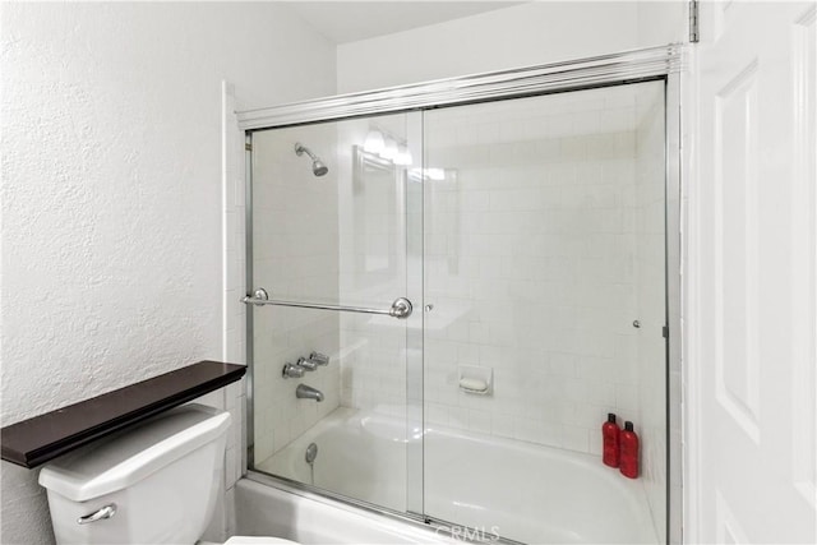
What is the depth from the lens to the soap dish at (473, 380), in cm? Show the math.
Edges: (457, 380), (493, 380)
Real span across the line of sight ≈ 15.6 cm
Span in pixels = 493 - 457 = 36 px
Focal length ≈ 400 px
Distance = focal length · real span / span in pixels = 400 · 15.6 / 36 = 173.3 cm
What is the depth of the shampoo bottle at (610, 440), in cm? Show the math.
Edges: (611, 412), (611, 468)
Real span across the line of sight ≈ 21.8 cm
Span in pixels = 468 - 412 = 56 px
Distance = focal length · real span / span in pixels = 400 · 21.8 / 56 = 155.7 cm
